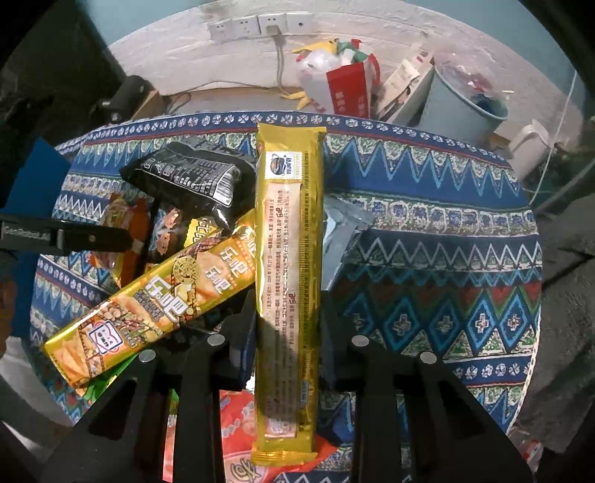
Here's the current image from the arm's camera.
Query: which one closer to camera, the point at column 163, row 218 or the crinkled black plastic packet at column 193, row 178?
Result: It's the crinkled black plastic packet at column 193, row 178.
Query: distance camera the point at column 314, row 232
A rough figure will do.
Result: Approximately 10 cm.
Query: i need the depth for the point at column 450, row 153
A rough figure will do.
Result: 16 cm, roughly.
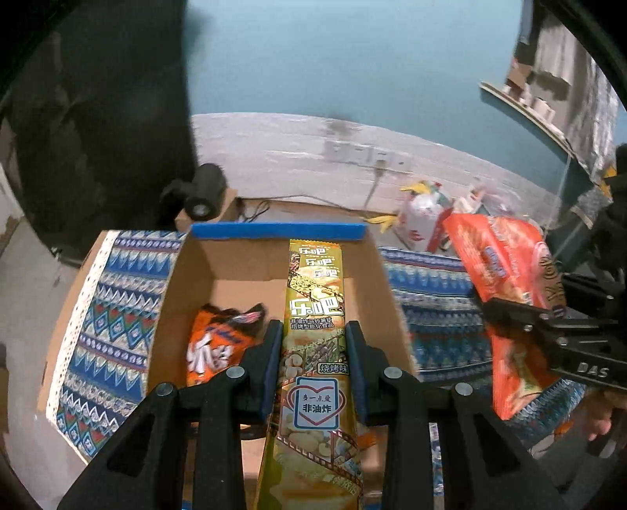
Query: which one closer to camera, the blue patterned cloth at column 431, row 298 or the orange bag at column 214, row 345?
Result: It's the orange bag.
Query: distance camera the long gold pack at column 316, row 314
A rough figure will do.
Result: Approximately 12 cm.
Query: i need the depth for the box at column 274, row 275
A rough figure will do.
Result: 35 cm, roughly.
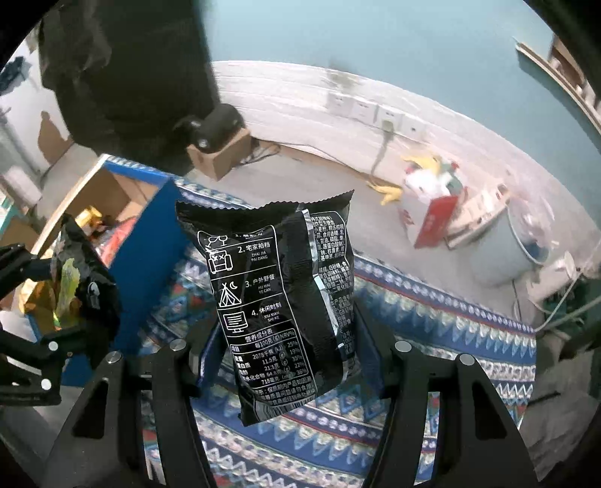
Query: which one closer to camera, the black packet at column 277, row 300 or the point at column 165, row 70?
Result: It's the black packet at column 277, row 300.
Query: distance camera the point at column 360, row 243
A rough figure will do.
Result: Approximately 74 cm.
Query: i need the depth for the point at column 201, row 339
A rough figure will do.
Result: 8 cm, roughly.
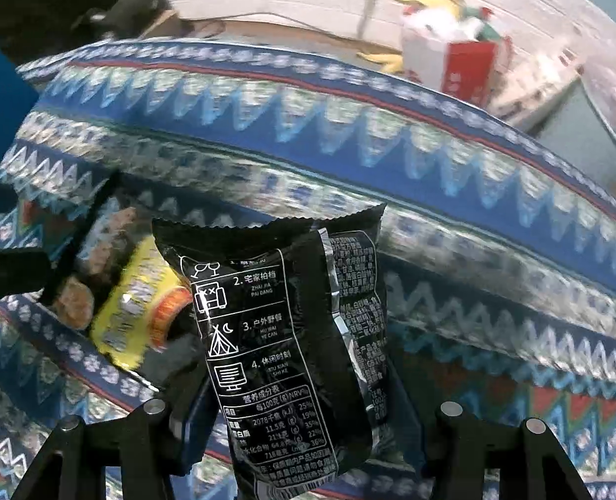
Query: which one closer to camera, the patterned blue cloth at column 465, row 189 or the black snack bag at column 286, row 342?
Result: It's the black snack bag.
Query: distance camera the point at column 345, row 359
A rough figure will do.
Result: Approximately 9 cm.
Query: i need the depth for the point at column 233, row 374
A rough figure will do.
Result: 8 cm, roughly.
